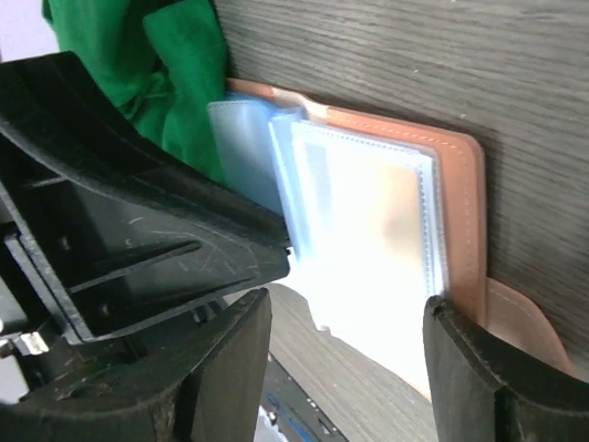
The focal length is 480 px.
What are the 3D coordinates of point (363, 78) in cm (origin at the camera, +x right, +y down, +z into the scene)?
(2.0, -4.1, 13.9)

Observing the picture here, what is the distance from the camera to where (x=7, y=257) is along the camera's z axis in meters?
0.180

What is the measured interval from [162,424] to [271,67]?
0.144m

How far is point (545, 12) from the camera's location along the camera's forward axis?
85 millimetres

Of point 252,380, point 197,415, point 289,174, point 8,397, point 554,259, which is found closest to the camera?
point 197,415

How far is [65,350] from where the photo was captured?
0.394 m

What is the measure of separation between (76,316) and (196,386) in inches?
4.84

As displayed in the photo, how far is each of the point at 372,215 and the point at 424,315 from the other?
35 millimetres

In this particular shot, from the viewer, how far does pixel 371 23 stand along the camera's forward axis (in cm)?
12.8

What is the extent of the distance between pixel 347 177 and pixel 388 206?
1.8 cm

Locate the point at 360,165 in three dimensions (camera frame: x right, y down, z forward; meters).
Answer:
(0.020, -0.017, 0.144)

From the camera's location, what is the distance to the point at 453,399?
0.323ft

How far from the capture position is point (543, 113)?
0.306ft

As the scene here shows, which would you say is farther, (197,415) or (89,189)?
(89,189)

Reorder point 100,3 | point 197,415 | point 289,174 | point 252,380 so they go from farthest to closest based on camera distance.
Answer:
point 100,3 > point 289,174 > point 252,380 > point 197,415

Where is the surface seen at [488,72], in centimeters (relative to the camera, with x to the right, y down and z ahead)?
(4.2, -3.2, 10.1)

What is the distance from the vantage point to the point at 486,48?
99 millimetres

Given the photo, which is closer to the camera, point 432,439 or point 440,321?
point 440,321

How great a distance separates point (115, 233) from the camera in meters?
0.187

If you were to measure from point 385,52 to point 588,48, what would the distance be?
56 mm

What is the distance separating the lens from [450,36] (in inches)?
4.21

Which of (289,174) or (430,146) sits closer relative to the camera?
(430,146)

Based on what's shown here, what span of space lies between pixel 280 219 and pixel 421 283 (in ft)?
0.257
